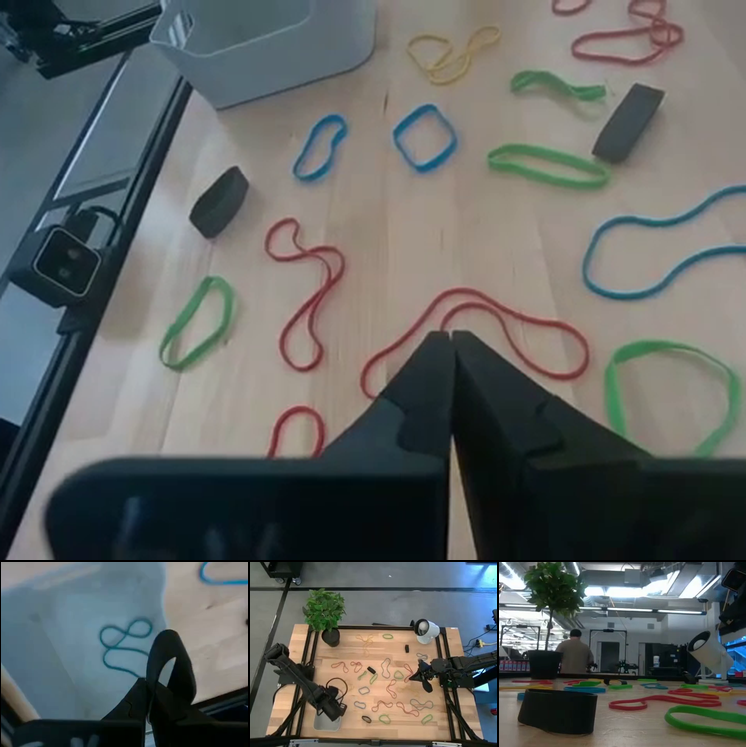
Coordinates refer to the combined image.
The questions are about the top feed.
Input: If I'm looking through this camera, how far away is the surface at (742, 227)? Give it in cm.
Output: I'd say 24.9 cm.
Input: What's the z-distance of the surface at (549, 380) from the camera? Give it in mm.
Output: About 242 mm from the camera.
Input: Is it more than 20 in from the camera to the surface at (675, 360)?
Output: No.
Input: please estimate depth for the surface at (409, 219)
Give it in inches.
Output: 13.2 in, roughly.
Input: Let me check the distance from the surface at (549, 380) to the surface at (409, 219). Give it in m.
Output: 0.143 m
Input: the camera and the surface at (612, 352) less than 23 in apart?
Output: Yes.
